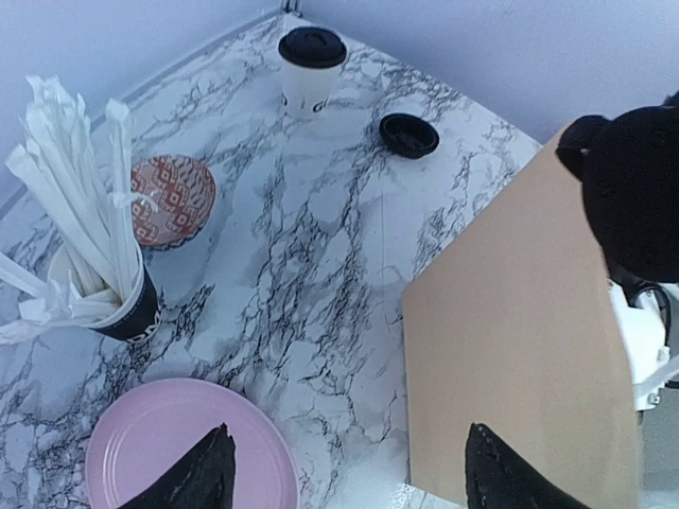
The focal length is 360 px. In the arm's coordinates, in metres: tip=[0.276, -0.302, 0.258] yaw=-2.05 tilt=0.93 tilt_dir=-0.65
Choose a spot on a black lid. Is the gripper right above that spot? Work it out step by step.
Black lid: at (310, 47)
Going straight down, the gripper lands at: (294, 438)
Offset right in the picture ≈ -0.016 m (as if seen from straight overhead; perspective puts the point's pixel right of the landing spot)
Offset up in the picture ≈ 0.421 m
Picture right, in the arm's axes = (cos(yaw), sin(yaw)) = (cos(-2.05), sin(-2.05)) = (-0.461, -0.887)
Picture up, in the arm's axes = (-sin(yaw), cos(yaw)) = (0.887, -0.461)
Move = offset right · picture right + offset up · picture up = -0.016 · (-0.461, -0.887) + 0.421 · (0.887, -0.461) = (0.381, -0.180) m
Target = tip + move = (0.276, -0.302) + (0.381, -0.180) = (0.657, -0.482) m
Distance to move = √(0.381² + (-0.180)²) = 0.421 m
Lined up (within 0.02 m)? 0.421 ≥ 0.02, so no
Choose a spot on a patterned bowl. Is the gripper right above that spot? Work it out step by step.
Patterned bowl: at (177, 182)
Going straight down, the gripper lands at: (294, 438)
Offset right in the picture ≈ -0.152 m
Offset up in the picture ≈ 0.262 m
Picture right, in the arm's axes = (cos(yaw), sin(yaw)) = (cos(-2.05), sin(-2.05)) = (-0.461, -0.887)
Picture up, in the arm's axes = (-sin(yaw), cos(yaw)) = (0.887, -0.461)
Move = offset right · picture right + offset up · picture up = -0.152 · (-0.461, -0.887) + 0.262 · (0.887, -0.461) = (0.302, 0.014) m
Target = tip + move = (0.276, -0.302) + (0.302, 0.014) = (0.578, -0.288) m
Distance to move = √(0.302² + 0.014²) = 0.302 m
Lined up (within 0.02 m)? 0.302 ≥ 0.02, so no
